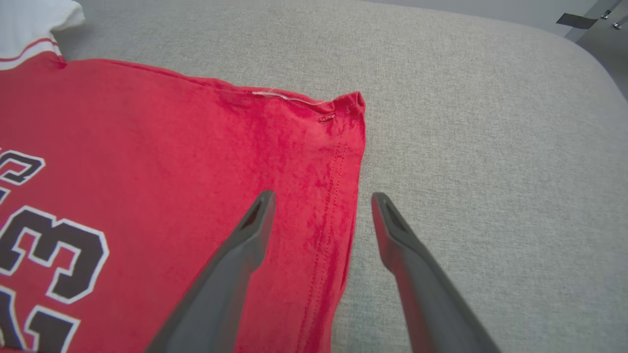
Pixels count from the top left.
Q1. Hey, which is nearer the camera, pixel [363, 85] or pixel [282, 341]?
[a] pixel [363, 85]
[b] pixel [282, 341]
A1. b

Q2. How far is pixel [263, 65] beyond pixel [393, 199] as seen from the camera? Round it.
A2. 2 inches

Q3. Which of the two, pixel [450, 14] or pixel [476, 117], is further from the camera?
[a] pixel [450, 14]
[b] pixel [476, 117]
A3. a

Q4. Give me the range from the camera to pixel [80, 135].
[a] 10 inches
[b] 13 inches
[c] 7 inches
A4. c

